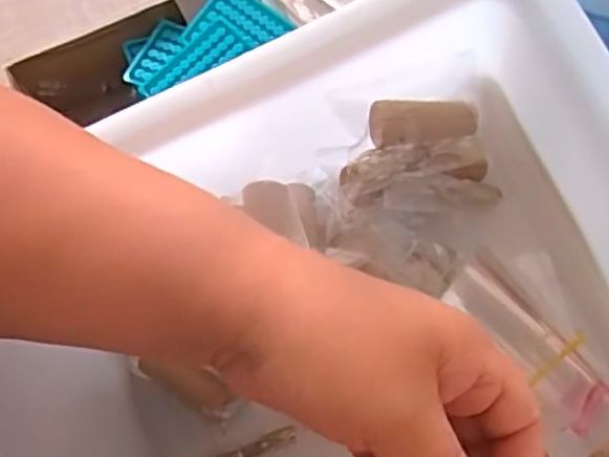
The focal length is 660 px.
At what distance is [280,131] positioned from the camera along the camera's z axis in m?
0.307

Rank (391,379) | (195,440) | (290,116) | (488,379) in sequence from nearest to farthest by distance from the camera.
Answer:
(391,379) < (488,379) < (290,116) < (195,440)

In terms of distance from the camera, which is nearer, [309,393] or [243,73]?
[309,393]

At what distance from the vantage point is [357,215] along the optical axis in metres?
0.318

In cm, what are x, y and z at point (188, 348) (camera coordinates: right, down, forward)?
(-3.8, 4.0, 21.9)

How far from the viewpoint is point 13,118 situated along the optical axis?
223 mm

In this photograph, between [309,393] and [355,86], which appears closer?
[309,393]

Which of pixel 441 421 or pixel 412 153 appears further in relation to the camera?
pixel 412 153

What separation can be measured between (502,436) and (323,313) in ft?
0.296

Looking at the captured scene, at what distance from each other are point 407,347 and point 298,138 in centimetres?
14.3

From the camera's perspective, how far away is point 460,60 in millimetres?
306

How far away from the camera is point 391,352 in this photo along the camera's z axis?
201 millimetres

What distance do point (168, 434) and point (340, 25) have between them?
22.9 centimetres

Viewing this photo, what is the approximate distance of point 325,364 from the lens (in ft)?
0.642

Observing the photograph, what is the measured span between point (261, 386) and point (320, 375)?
30 mm

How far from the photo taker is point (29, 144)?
22.0 centimetres

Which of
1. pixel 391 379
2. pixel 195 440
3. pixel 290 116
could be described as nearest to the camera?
pixel 391 379

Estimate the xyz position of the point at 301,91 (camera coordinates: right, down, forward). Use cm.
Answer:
(-0.1, -5.9, 28.4)

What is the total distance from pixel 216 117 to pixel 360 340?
0.127 meters

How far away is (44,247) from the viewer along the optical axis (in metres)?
0.209

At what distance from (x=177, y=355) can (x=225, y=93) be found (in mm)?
109

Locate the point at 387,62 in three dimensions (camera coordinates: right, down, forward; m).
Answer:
(0.036, -0.073, 0.287)

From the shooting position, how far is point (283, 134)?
309mm
